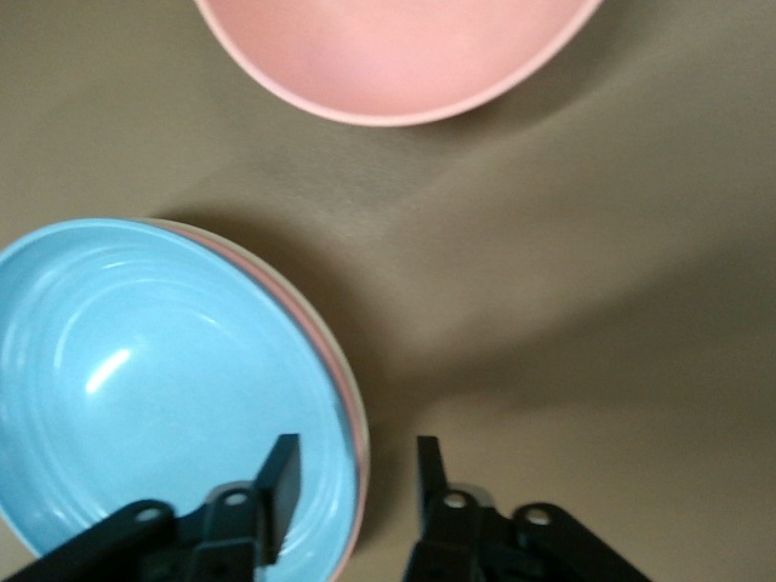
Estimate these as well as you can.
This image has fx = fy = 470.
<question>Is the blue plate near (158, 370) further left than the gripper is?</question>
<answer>yes</answer>
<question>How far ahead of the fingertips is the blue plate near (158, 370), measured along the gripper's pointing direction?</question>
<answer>Approx. 6.5 cm.</answer>
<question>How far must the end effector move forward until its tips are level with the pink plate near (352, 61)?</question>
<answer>2.4 cm or so.</answer>
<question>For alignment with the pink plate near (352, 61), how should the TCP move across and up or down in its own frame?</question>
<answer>It's 0.3 cm left and 14.3 cm up in the gripper's frame.</answer>
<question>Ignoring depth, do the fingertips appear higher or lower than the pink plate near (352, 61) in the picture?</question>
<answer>The fingertips are lower in the picture.</answer>
